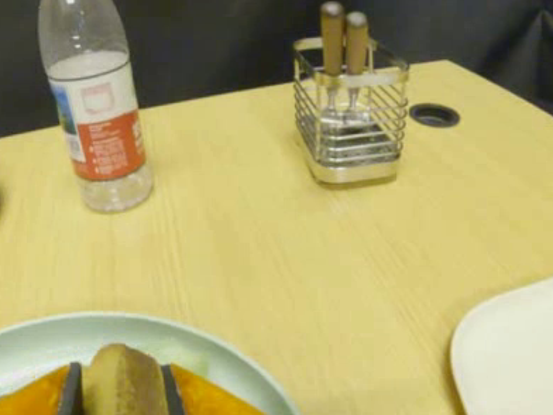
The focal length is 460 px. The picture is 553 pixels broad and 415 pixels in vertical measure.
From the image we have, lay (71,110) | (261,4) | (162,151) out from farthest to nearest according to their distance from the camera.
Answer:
(261,4), (162,151), (71,110)

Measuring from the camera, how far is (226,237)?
327 millimetres

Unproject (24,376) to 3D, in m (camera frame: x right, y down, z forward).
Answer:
(-0.121, 0.104, 0.192)

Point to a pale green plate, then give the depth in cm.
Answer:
[14, 359], 19.4 cm

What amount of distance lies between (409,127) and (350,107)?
141 millimetres

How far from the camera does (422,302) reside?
0.266 metres

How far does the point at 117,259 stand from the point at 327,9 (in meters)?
0.232

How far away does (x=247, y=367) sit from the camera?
0.629ft

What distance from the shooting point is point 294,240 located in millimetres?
324

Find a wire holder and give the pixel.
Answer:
[349, 115]

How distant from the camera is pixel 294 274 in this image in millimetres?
292

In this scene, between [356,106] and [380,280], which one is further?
[356,106]

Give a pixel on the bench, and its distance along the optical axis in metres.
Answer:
(294,249), 0.316 metres

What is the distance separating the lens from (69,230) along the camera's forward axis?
1.084 feet

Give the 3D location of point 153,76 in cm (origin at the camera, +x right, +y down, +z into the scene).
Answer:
(-17.6, -22.2, 62.8)

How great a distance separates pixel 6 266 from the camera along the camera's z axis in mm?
287

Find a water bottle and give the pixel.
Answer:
[92, 78]

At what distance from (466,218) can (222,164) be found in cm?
22.9

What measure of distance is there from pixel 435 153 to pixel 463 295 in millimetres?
201

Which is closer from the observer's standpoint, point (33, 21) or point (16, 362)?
point (16, 362)

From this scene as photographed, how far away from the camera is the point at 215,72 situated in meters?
0.663
